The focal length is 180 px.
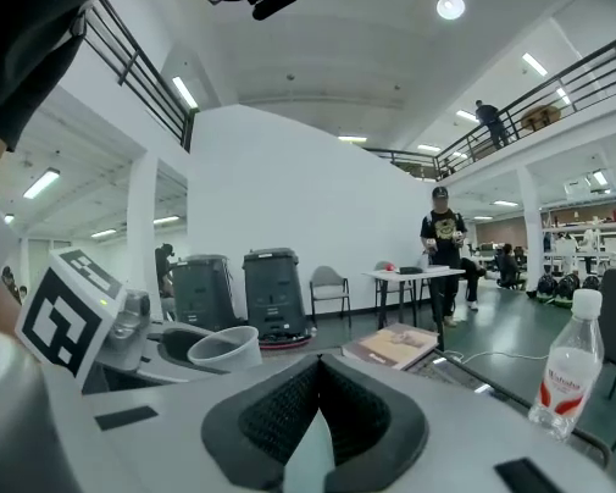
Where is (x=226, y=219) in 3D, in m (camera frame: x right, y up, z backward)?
(-1.165, 0.403, -2.542)

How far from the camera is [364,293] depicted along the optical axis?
254.1 centimetres

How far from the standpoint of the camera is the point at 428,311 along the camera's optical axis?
2.25 meters

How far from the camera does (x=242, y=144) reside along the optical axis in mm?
2628

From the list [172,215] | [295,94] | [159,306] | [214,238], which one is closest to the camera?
[159,306]

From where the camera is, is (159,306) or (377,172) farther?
(377,172)

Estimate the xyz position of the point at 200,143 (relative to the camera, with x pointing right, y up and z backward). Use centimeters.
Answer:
(-173.5, 169.0, -261.8)

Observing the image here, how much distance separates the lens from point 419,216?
2780mm

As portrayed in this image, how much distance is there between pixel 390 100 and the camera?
4.90 metres

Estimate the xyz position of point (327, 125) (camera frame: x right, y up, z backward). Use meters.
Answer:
(0.661, 4.452, -6.175)

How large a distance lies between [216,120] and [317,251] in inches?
108.16

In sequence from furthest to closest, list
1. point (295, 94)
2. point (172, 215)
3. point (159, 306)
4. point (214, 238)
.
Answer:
point (295, 94) → point (172, 215) → point (214, 238) → point (159, 306)

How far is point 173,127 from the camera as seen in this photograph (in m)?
2.55

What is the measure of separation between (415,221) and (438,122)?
486.8cm

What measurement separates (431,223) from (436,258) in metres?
0.39

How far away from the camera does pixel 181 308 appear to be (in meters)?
1.73

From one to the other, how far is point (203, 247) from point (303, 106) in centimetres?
536.6

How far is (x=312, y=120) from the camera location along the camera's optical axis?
587.1 centimetres

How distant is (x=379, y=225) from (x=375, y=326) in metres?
1.48

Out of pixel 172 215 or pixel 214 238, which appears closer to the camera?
pixel 214 238

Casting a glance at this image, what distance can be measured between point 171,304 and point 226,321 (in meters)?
1.21

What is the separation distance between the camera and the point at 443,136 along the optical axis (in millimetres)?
5336

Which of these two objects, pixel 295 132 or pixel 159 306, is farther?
pixel 295 132
